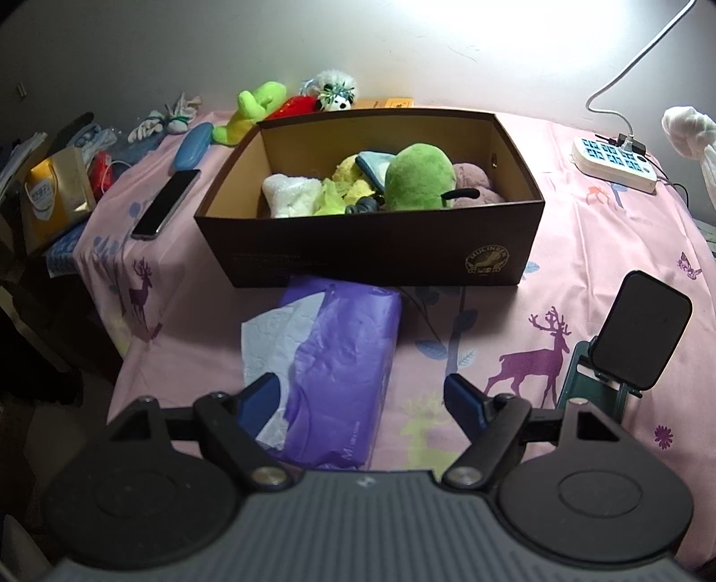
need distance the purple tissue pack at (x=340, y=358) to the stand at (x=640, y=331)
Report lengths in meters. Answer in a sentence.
A string stretched from the purple tissue pack at (x=340, y=358) to the stand at (x=640, y=331) would measure 0.23 m.
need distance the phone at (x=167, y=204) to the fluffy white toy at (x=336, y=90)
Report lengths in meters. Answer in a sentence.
A string stretched from the phone at (x=167, y=204) to the fluffy white toy at (x=336, y=90) would measure 0.39 m.
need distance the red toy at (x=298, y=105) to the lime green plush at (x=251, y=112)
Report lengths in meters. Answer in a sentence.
A string stretched from the red toy at (x=298, y=105) to the lime green plush at (x=251, y=112) would measure 0.09 m.
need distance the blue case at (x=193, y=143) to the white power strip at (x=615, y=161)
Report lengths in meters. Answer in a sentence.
A string stretched from the blue case at (x=193, y=143) to the white power strip at (x=615, y=161) would measure 0.81 m.
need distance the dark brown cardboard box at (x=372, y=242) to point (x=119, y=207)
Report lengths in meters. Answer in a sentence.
A string stretched from the dark brown cardboard box at (x=372, y=242) to point (x=119, y=207) would measure 0.62 m.
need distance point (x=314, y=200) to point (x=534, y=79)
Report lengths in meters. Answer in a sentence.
A string stretched from point (x=314, y=200) to point (x=534, y=79) would measure 0.54 m.
